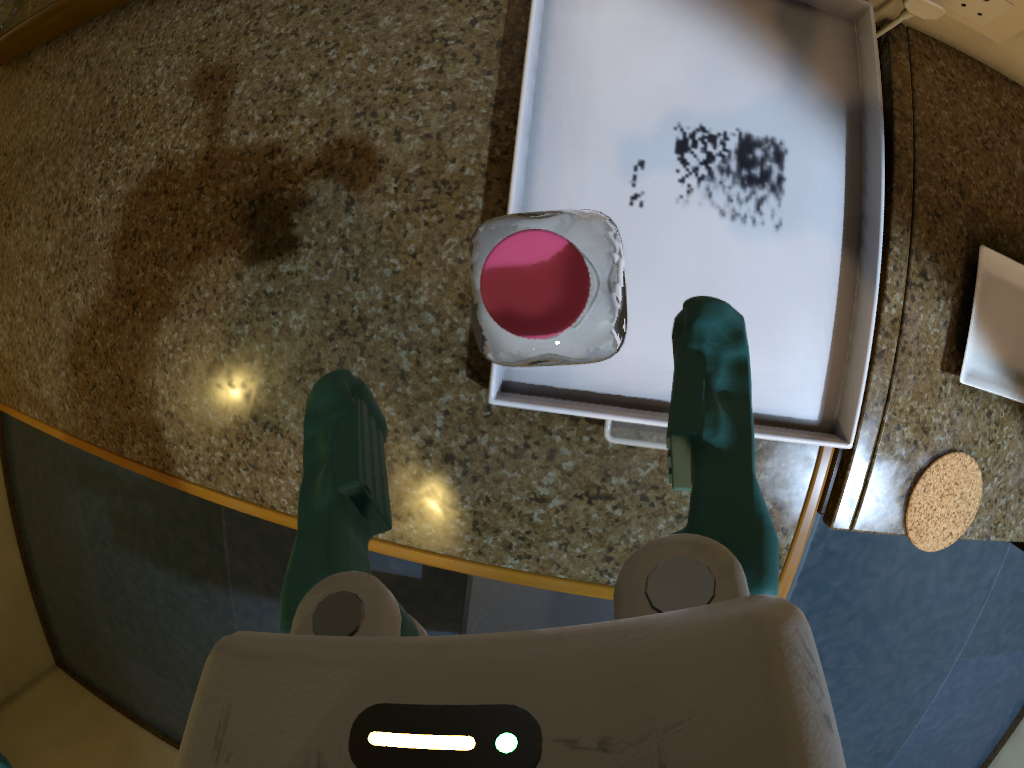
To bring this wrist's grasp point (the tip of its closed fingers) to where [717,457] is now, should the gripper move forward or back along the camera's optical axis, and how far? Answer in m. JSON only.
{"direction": "back", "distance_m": 0.045}

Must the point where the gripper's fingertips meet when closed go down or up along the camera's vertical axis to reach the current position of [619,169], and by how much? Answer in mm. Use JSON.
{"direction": "up", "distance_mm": 141}

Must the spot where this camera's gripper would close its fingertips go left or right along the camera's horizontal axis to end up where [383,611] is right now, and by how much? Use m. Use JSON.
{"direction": "left", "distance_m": 0.021}

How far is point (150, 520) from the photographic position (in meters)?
1.398

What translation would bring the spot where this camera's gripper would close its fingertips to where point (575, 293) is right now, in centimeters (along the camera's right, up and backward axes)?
(1.6, 2.1, -1.5)

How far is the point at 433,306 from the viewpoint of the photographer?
0.360m

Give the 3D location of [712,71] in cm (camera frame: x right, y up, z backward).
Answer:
(14.2, 22.2, -29.9)

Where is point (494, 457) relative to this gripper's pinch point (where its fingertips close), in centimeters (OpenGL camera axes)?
(-1.4, -5.7, -24.8)

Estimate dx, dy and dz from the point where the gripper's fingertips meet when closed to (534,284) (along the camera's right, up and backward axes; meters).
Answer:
(0.004, 0.023, -0.016)

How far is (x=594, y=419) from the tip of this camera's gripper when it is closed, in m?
0.241

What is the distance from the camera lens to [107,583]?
151.6cm

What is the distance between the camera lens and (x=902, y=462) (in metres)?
0.355

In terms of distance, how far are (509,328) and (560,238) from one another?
29mm

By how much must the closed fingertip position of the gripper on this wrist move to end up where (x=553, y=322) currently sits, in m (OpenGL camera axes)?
(0.010, 0.013, -0.017)

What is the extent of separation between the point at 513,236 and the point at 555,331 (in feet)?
0.094

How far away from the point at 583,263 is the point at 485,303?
0.096 ft

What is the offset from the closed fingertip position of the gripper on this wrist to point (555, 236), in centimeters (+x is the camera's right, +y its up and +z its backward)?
(1.0, 3.6, -1.3)

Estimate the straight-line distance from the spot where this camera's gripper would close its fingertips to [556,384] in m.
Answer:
0.230

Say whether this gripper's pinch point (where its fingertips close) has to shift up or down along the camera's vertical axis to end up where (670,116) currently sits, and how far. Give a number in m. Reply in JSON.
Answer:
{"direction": "up", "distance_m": 0.181}

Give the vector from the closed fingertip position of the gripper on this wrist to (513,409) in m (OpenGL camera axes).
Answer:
(-0.001, -0.022, -0.240)
